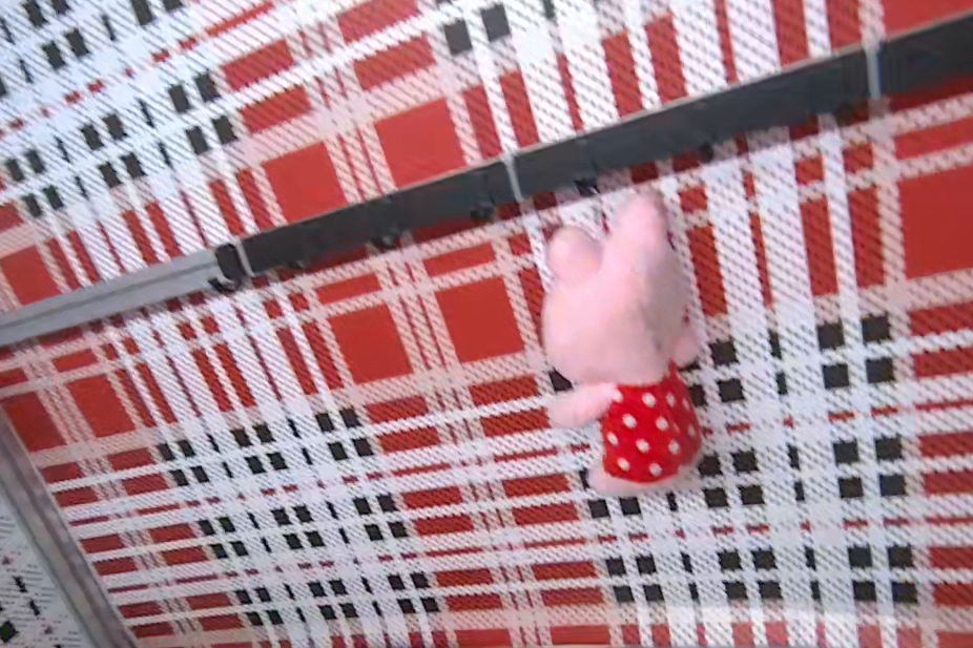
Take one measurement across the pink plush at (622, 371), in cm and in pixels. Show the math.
True size: about 17.9 cm
Opposite edges: (610, 230), (634, 492)
Size in the image = sqrt((634 - 610)^2 + (492 - 230)^2) = 263 px
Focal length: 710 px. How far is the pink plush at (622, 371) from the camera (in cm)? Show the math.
Depth = focal length * true size / size in the image = 710 * 17.9 / 263 = 48.3 cm
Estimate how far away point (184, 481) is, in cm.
82.8
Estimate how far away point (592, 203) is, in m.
0.55
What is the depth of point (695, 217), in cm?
53.5
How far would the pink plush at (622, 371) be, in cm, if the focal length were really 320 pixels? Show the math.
Depth = focal length * true size / size in the image = 320 * 17.9 / 263 = 21.8 cm
